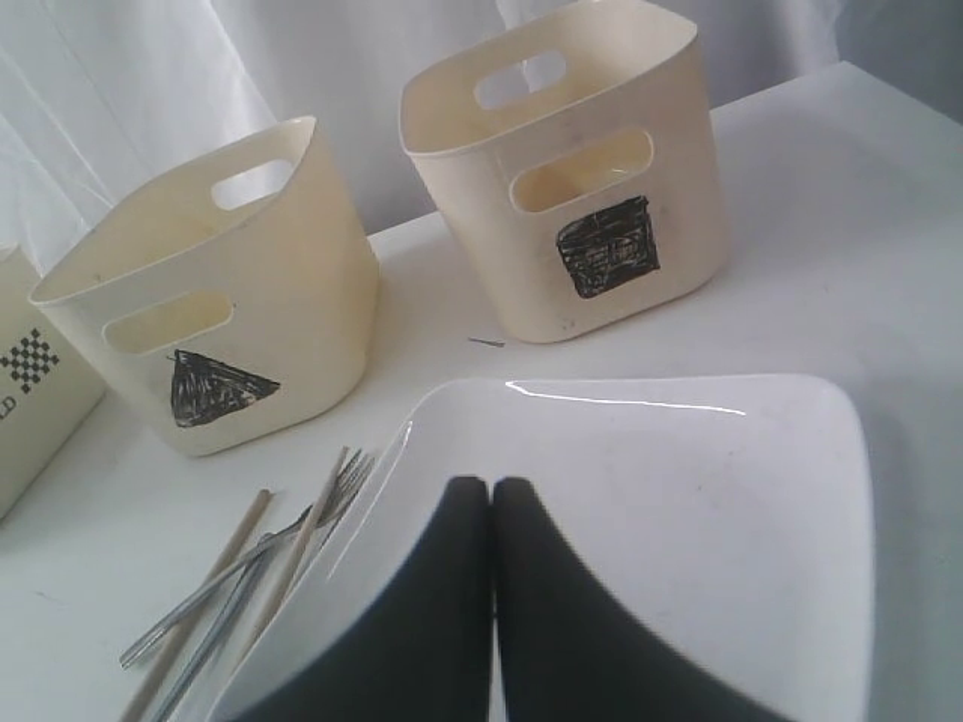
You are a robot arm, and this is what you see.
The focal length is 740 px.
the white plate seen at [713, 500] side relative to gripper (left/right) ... right
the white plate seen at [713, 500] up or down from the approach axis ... down
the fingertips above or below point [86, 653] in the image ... above
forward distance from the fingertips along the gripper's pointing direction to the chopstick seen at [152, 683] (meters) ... 0.181
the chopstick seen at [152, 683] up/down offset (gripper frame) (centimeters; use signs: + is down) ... 21.3
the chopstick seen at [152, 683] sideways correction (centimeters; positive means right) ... -15.8
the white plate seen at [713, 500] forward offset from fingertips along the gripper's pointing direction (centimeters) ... 17.3
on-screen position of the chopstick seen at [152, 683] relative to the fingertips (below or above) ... below
